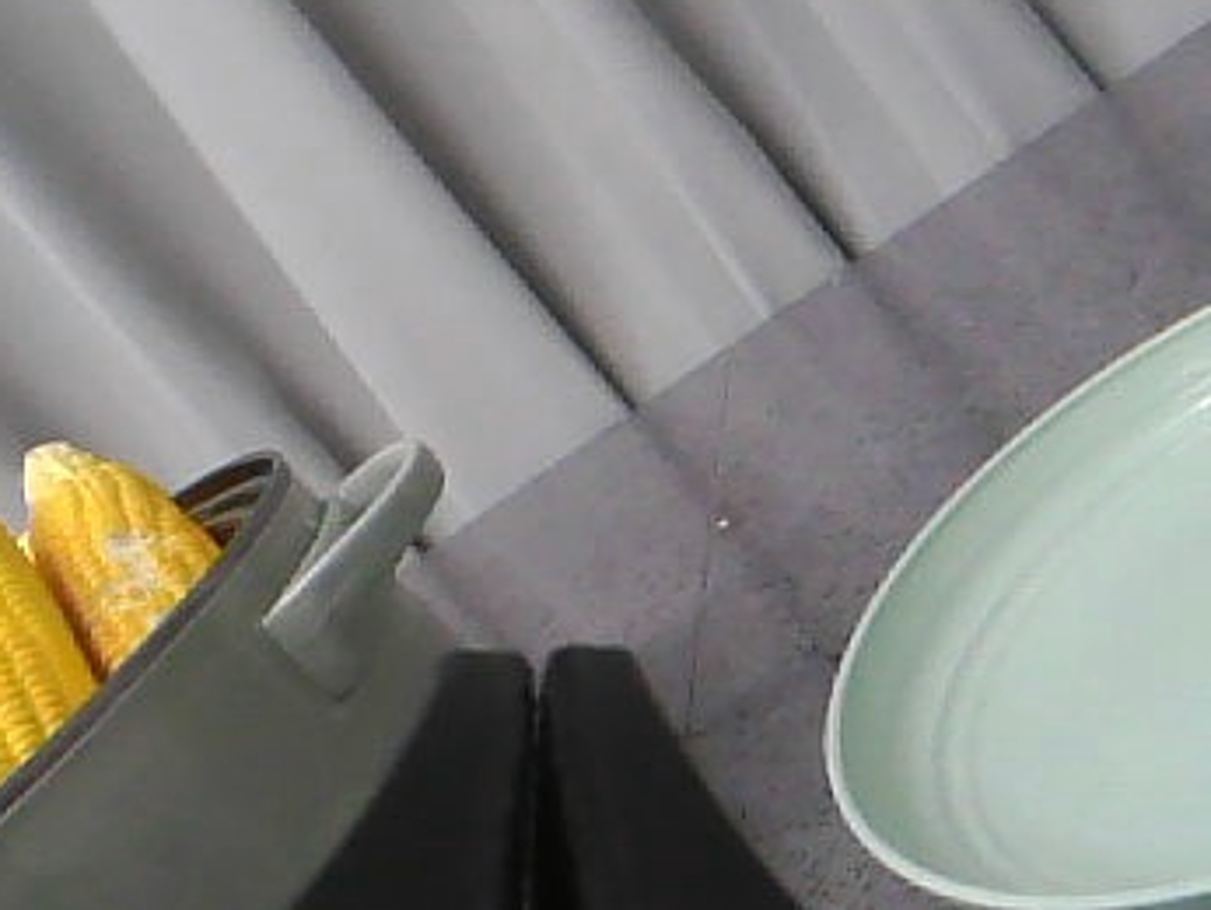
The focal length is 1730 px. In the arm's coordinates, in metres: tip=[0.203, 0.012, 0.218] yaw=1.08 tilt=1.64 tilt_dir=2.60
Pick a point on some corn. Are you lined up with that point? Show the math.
Corn: at (124, 554)
Going straight down, the gripper lands: below the picture
Offset right in the picture ≈ -0.156 m
Offset up in the picture ≈ 0.326 m
Picture right, in the arm's axes = (cos(yaw), sin(yaw)) = (cos(1.08), sin(1.08)) = (0.471, 0.882)
Picture up, in the arm's axes = (-sin(yaw), cos(yaw)) = (-0.882, 0.471)
Move = offset right × picture right + offset up × picture up = -0.156 × (0.471, 0.882) + 0.326 × (-0.882, 0.471) = (-0.361, 0.016) m
Target = tip + move = (0.203, 0.012) + (-0.361, 0.016) = (-0.158, 0.028) m
Length of the move = √((-0.361)² + 0.016²) = 0.361 m
Lined up (within 0.02 m)? 0.361 ≥ 0.02, so no
